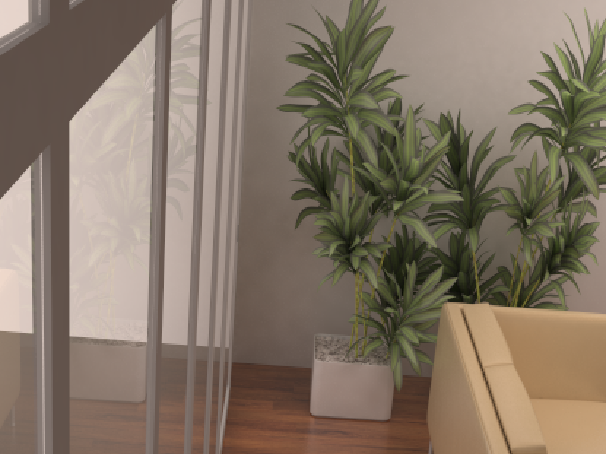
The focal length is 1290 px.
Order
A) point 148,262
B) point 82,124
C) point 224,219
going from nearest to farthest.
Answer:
point 82,124 < point 148,262 < point 224,219

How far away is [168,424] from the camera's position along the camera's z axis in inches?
108

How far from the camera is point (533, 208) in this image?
20.4 feet

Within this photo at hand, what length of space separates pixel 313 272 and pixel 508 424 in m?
2.66

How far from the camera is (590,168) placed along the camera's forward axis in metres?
6.17

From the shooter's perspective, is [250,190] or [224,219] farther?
[250,190]

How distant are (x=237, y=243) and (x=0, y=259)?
215 inches

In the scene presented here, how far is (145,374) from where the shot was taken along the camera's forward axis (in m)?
2.17

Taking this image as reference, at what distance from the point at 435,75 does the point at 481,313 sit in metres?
1.57

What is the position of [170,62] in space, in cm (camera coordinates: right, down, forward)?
(-22, -27, 224)

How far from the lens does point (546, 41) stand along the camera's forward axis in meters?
6.86

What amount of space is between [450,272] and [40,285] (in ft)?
18.6

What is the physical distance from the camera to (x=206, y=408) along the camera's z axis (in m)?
4.41

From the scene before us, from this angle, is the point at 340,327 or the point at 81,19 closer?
the point at 81,19

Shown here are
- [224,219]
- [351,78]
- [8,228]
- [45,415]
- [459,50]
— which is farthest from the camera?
[459,50]

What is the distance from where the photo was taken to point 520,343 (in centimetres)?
604

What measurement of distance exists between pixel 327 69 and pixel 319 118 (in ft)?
1.12

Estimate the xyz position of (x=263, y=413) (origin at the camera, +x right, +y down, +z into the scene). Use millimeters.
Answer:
(-205, 958, 6631)

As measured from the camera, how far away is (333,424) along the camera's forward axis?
6.57 metres

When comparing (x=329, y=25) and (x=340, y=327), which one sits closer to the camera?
(x=329, y=25)

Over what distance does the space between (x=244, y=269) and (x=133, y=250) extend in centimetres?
529

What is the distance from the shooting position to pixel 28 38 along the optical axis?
40.6 inches

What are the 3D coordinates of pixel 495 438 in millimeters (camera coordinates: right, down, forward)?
(692, 750, 4567)
